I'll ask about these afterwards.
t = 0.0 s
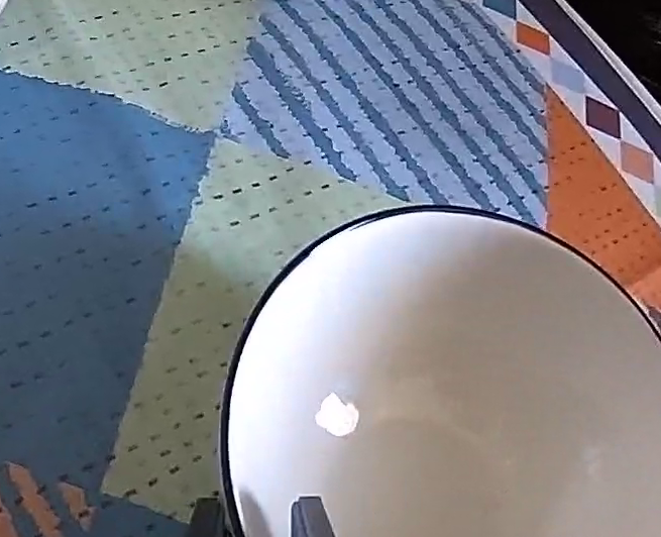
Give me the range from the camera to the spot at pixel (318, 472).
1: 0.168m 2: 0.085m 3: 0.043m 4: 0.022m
1

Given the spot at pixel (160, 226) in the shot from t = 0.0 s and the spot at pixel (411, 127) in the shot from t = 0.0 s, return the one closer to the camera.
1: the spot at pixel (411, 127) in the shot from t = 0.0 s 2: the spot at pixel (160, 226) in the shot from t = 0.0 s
2

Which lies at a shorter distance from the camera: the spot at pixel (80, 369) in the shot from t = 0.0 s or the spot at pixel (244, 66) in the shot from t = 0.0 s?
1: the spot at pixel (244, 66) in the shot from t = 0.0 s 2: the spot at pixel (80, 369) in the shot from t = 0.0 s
2

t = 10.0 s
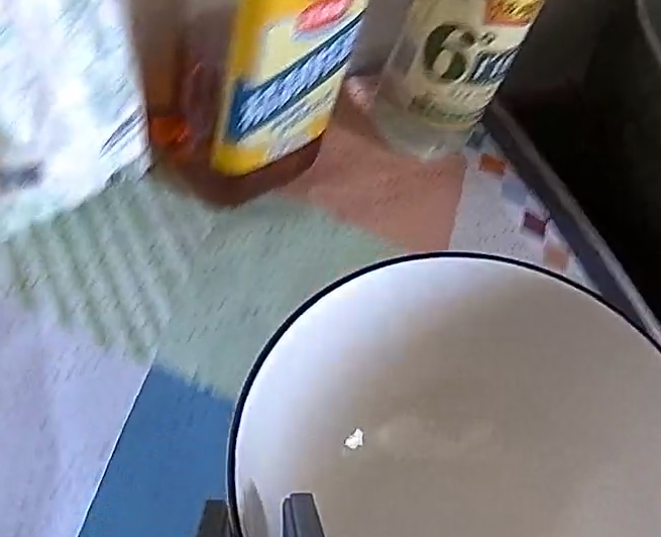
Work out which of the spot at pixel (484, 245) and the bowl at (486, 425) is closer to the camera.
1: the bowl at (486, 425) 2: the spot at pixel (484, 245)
1

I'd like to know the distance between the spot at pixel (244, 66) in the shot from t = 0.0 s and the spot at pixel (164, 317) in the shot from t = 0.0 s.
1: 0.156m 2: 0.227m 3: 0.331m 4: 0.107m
4

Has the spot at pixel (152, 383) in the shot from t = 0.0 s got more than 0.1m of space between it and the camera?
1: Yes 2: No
1

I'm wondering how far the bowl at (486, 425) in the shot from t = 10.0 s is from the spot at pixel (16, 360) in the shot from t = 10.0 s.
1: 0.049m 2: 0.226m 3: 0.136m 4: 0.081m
2

